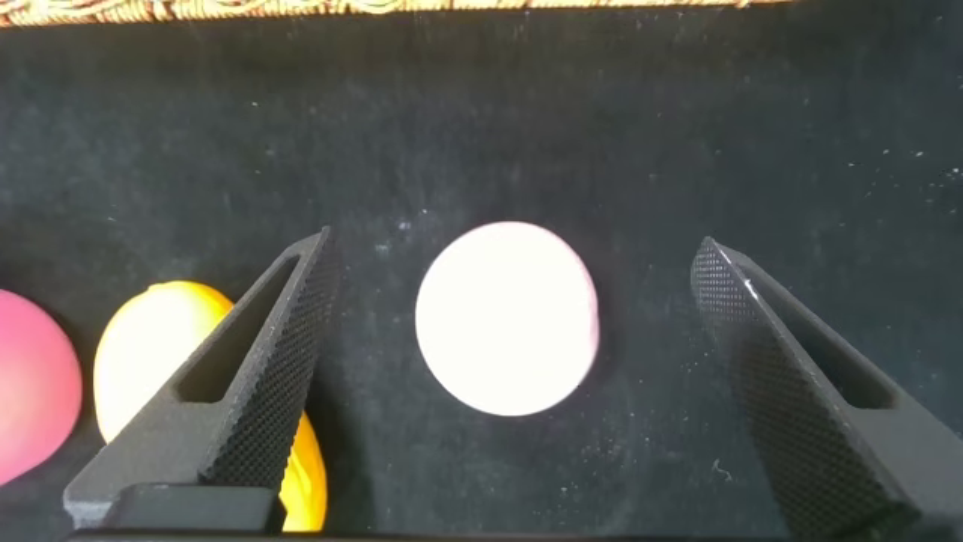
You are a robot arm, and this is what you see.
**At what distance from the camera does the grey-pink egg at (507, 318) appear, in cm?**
15.9 cm.

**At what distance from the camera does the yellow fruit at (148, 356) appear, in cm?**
15.6 cm.

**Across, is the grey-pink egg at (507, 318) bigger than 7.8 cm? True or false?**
False.

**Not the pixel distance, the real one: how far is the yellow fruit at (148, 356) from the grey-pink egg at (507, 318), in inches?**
4.6 in.

